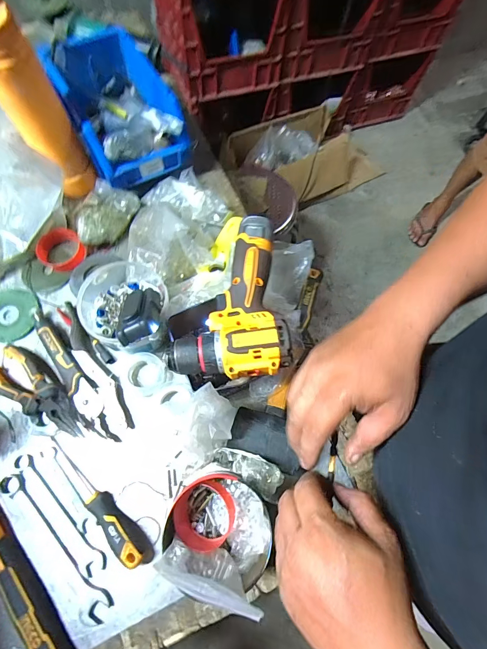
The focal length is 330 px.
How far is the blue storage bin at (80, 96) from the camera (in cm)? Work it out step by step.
Opposite edges: (85, 35), (158, 180)
True size across the view ≈ 27.6 cm
Size in pixels = sqrt((158 - 85)^2 + (180 - 35)^2) = 162 px
Depth = focal length * true size / size in pixels = 330 * 27.6 / 162 = 56.2 cm
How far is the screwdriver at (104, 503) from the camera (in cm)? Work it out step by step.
Opposite edges: (52, 437), (144, 564)
True size across the view ≈ 19.7 cm
Size in pixels = sqrt((144 - 52)^2 + (564 - 437)^2) = 157 px
Depth = focal length * true size / size in pixels = 330 * 19.7 / 157 = 41.4 cm
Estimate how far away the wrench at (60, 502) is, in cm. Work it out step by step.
Opposite edges: (14, 463), (107, 560)
True size across the view ≈ 17.1 cm
Size in pixels = sqrt((107 - 14)^2 + (560 - 463)^2) = 134 px
Depth = focal length * true size / size in pixels = 330 * 17.1 / 134 = 42.1 cm
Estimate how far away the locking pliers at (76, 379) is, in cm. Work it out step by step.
Opposite edges: (38, 310), (116, 442)
True size across the view ≈ 22.1 cm
Size in pixels = sqrt((116 - 38)^2 + (442 - 310)^2) = 153 px
Depth = focal length * true size / size in pixels = 330 * 22.1 / 153 = 47.7 cm
